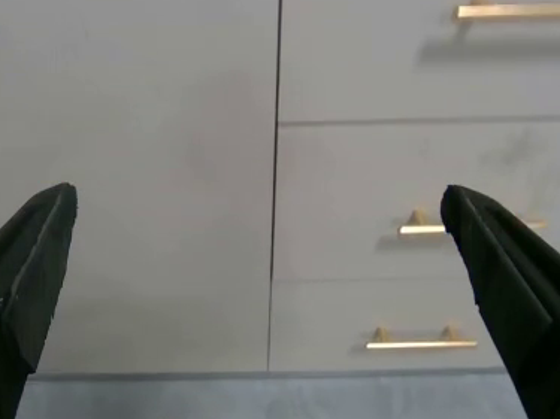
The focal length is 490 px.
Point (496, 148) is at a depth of 44.8 cm.
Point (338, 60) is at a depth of 37.5 cm.
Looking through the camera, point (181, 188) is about 44.3 cm away.
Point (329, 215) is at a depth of 48.2 cm.
